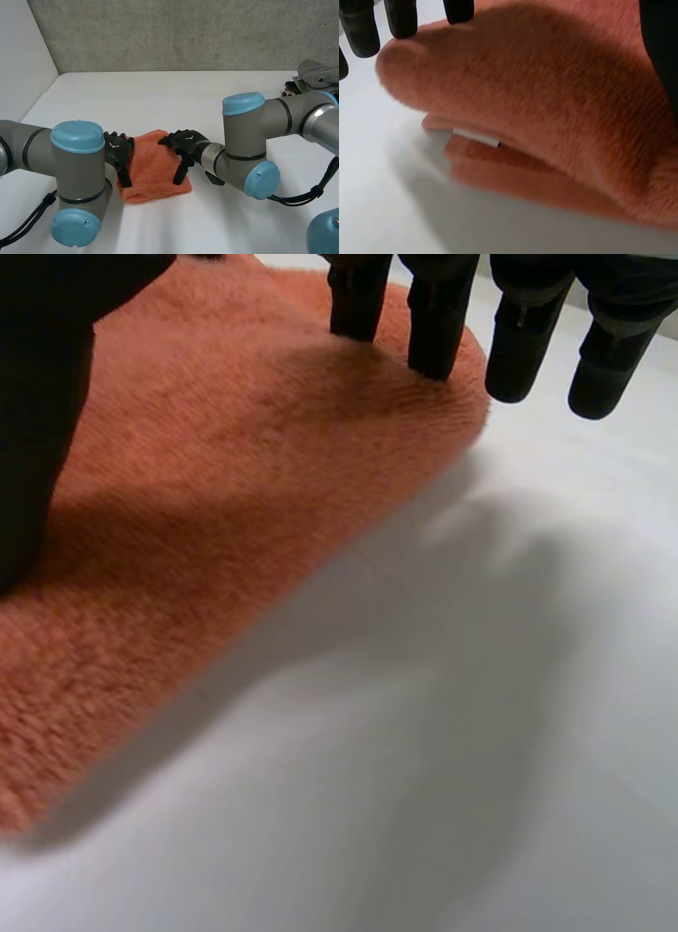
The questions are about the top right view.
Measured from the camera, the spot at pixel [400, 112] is 28.2 cm away.
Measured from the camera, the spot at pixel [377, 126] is 28.5 cm away.
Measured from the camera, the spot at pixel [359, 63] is 43.0 cm away.
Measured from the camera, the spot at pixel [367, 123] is 29.8 cm away.
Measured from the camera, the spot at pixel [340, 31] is 61.4 cm away.
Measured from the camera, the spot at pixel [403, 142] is 24.9 cm away.
